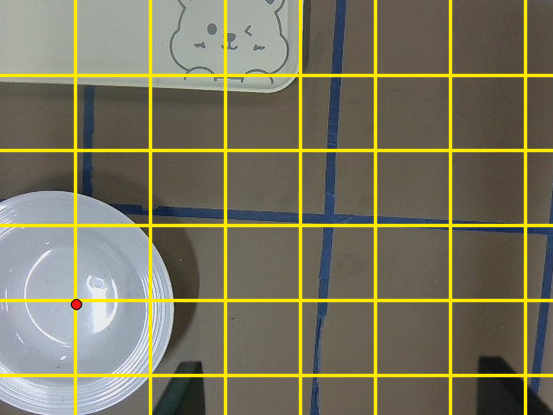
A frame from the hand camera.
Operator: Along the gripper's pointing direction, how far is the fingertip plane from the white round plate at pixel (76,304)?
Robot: I'd say 292 millimeters.
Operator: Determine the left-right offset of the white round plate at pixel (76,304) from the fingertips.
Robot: Approximately 246 millimeters left.
